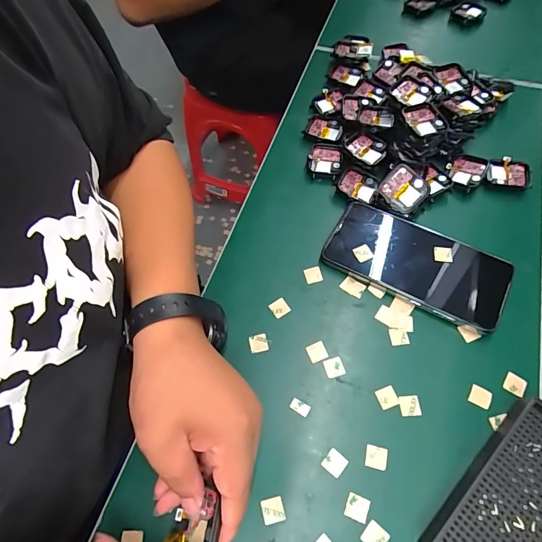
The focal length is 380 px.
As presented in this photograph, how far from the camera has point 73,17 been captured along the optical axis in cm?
24.6

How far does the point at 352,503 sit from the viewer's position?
277 millimetres

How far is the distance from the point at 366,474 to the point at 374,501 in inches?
0.69

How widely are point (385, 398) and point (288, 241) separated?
0.603 feet

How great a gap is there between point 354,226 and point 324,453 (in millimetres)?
208

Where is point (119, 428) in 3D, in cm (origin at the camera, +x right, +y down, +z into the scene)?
(-11.2, 11.6, 28.1)

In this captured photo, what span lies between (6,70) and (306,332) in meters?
0.272

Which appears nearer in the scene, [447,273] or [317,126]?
[447,273]

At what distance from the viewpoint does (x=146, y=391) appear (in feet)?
0.799

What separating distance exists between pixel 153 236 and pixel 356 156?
22.9cm

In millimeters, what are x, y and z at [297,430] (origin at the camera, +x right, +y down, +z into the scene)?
(21, 127, 302)

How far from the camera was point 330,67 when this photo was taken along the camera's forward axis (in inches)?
19.47

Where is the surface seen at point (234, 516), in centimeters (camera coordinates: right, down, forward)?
(-2.3, 15.5, 24.0)

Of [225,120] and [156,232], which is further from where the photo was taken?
[225,120]

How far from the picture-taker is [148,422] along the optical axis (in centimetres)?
23.9

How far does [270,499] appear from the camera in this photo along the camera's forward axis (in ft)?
0.921

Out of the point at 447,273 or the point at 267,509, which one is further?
the point at 447,273

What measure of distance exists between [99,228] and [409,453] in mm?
280

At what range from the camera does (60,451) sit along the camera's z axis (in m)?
0.257

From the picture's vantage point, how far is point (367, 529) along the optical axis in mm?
270

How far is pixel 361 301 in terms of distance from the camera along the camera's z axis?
35.2 centimetres

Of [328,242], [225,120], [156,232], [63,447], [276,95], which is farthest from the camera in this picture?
[225,120]

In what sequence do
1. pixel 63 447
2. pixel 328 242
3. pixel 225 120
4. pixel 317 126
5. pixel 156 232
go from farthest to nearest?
1. pixel 225 120
2. pixel 317 126
3. pixel 328 242
4. pixel 156 232
5. pixel 63 447
